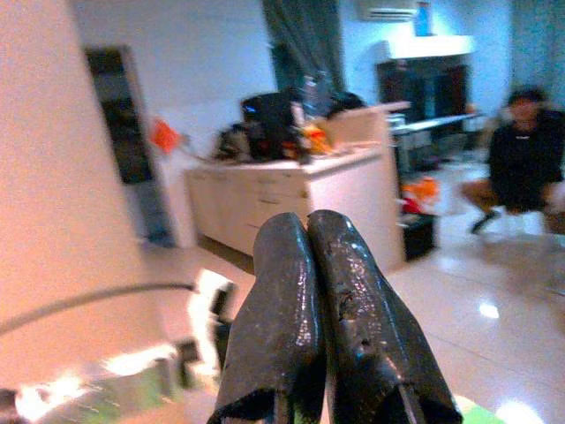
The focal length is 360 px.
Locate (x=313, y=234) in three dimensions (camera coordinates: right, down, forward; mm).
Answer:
(7, 6, 85)

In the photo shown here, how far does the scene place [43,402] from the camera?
30.2cm

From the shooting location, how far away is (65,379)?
0.313m

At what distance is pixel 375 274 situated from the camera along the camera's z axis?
0.229ft

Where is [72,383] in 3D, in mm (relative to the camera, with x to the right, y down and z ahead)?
(-185, 153, 311)

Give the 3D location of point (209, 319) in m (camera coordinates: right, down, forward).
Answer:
(-0.073, 0.109, 0.352)

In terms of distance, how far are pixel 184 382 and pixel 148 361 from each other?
0.138 feet

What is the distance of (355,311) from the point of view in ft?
0.203

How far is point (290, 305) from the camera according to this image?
61 mm

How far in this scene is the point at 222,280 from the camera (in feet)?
1.191

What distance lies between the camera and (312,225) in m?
0.089

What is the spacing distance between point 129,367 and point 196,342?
64 millimetres

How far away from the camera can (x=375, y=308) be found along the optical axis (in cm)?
6.1

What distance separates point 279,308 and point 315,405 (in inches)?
0.65

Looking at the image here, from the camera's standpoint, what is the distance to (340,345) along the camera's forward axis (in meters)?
0.060

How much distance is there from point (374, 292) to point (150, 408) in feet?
1.179
